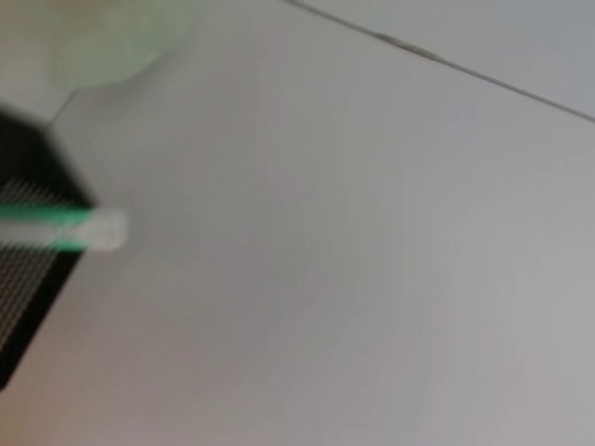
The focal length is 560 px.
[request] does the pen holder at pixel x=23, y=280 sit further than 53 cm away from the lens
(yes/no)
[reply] no
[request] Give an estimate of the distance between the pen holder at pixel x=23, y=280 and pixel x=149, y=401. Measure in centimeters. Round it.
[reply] 12 cm
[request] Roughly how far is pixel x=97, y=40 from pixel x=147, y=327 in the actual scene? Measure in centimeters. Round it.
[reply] 16 cm
